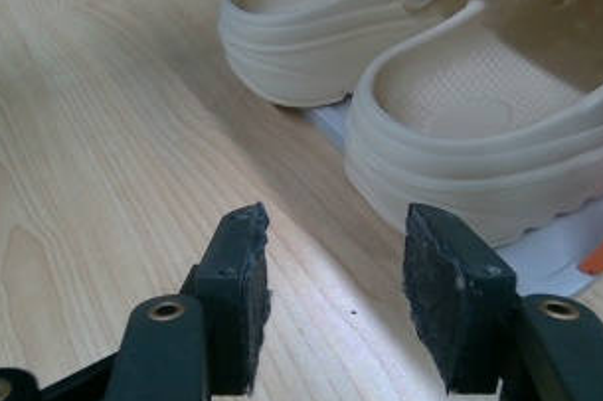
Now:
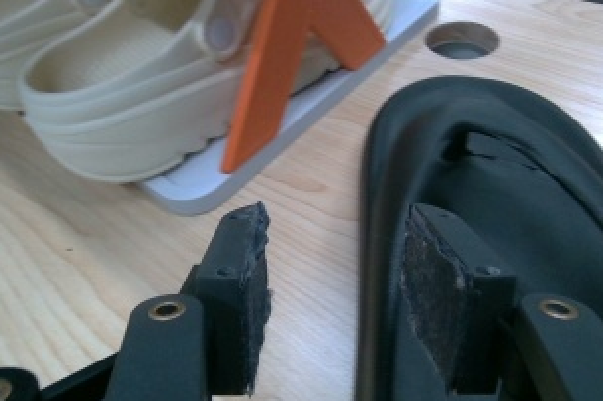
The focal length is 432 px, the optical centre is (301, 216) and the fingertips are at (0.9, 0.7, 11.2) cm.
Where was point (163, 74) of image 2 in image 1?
[572, 134]
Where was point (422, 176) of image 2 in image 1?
out of view
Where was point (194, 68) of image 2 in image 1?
out of view
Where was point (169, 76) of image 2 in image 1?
[576, 137]
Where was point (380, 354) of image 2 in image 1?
out of view
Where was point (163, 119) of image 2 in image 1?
[540, 191]
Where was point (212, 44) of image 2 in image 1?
out of view
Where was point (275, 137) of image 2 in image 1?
out of view
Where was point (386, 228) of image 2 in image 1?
out of view
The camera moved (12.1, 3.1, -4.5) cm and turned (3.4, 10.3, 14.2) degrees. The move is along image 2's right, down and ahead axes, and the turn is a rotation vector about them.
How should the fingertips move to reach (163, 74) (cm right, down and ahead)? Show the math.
In image 1: (572, 134)
Lens distortion: small
Corrected for the turn = (572, 134) rotated by (-3.4, -10.3, -14.2) degrees = (450, 117)
Shift in x = 450 - 163 = 287 px
Pixels from centre = 450 - 301 = 149 px
Depth = (focal length * move right - pixels from centre * move ahead) / shift = (432 * 12.1 - 149 * (-4.5)) / 287 = (5227.2 - (-670.5)) / 287 = 5897.7 / 287 = 20.5 cm
Right of the camera ~ -6.7 cm
Down from the camera ~ -6.9 cm
Offset = (right, down, depth) - fingertips = (-6.7, -6.9, 20.5) - (0.9, 0.7, 11.2) = (-7.6, -7.6, 9.3) cm
Is that point where the fingertips would close? no
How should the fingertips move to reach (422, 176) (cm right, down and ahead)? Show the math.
In image 1: out of view, so can't triangulate
Estimated depth ~ 20.9 cm
Right of the camera = (x - centre x) * depth / focal length = (422 - 301) * 20.9 / 432 = 5.9 cm
Down from the camera = (y - centre y) * depth / focal length = (176 - 216) * 20.9 / 432 = -1.9 cm
Offset = (right, down, depth) - fingertips = (5.9, -1.9, 20.9) - (0.9, 0.7, 11.2) = (5.0, -2.6, 9.7) cm
Is that point where the fingertips would close? no
